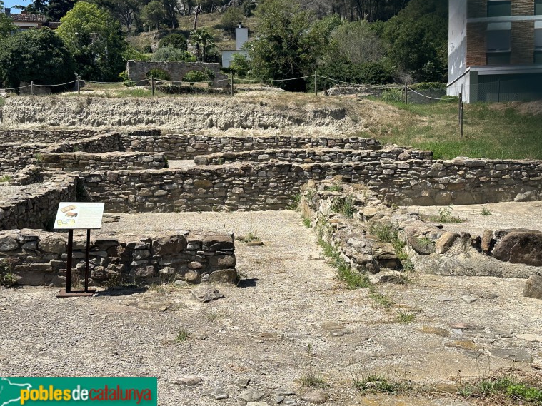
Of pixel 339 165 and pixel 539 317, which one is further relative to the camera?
pixel 339 165

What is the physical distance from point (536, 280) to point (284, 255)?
379 cm

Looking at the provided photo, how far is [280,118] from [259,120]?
0.97m

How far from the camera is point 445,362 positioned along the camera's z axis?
14.7 ft

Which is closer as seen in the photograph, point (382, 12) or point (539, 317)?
point (539, 317)

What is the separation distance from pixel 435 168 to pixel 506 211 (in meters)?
1.96

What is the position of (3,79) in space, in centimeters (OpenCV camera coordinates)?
(-1913, -883, 4266)

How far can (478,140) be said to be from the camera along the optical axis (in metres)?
20.9

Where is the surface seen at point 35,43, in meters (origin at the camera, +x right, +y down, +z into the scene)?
(-16.22, -11.01, 41.09)

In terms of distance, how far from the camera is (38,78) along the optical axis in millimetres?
40488

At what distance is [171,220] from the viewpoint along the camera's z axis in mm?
12078

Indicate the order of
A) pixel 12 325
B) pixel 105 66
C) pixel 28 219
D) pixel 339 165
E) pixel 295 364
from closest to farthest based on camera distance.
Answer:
pixel 295 364 → pixel 12 325 → pixel 28 219 → pixel 339 165 → pixel 105 66

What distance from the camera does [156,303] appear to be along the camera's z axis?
20.3ft

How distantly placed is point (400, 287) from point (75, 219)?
3690mm

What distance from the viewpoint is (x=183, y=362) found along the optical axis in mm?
4536

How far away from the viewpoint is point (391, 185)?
47.4ft

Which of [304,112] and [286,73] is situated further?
[286,73]

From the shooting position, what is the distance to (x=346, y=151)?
16697mm

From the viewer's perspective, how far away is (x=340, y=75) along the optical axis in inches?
1534

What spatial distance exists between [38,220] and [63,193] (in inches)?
49.1

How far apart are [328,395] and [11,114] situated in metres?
28.7

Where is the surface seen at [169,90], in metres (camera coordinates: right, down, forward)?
(-5.38, -5.95, 31.63)

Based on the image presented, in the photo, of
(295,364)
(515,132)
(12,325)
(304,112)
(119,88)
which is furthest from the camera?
(119,88)
